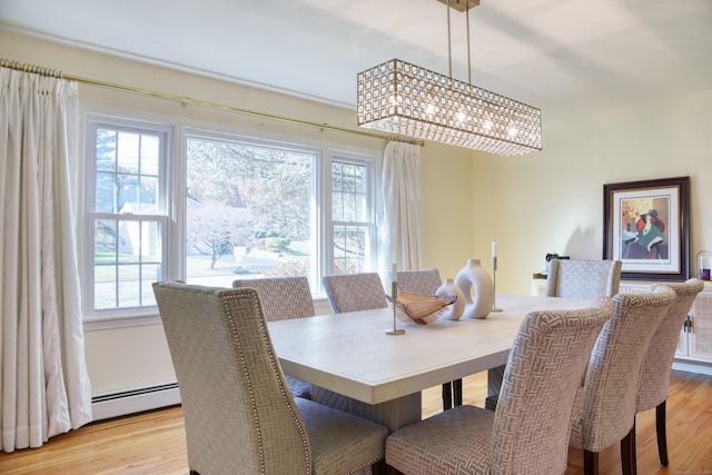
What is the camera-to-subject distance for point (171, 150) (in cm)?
353

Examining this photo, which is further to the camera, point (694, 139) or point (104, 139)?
point (694, 139)

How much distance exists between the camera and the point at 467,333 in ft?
6.82

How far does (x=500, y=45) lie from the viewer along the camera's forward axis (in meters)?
3.13

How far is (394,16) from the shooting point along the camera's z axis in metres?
2.74

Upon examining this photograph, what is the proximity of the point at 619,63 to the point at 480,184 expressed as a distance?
235cm

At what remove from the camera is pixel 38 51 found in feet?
9.89

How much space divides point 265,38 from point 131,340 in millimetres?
2203

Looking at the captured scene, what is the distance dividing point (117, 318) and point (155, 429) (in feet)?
2.56

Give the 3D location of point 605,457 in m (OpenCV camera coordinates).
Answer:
(1.32, 1.16, 2.56)

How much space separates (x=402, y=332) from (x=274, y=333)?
553 mm

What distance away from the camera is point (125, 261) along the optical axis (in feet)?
11.0

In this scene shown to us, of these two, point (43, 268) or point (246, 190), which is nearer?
point (43, 268)

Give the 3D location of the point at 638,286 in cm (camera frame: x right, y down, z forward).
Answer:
(245, 43, 421)

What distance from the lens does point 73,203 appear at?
118 inches

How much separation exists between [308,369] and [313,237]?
2.88 metres

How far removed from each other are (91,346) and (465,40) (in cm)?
312

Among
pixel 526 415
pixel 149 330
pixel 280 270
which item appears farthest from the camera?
pixel 280 270

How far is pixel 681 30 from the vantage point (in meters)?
2.91

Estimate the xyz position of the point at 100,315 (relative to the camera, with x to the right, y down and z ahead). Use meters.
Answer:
(-1.70, 0.52, 3.23)

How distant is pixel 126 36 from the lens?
299 cm

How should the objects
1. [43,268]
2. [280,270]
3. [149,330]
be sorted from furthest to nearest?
1. [280,270]
2. [149,330]
3. [43,268]

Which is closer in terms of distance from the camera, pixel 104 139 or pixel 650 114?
pixel 104 139
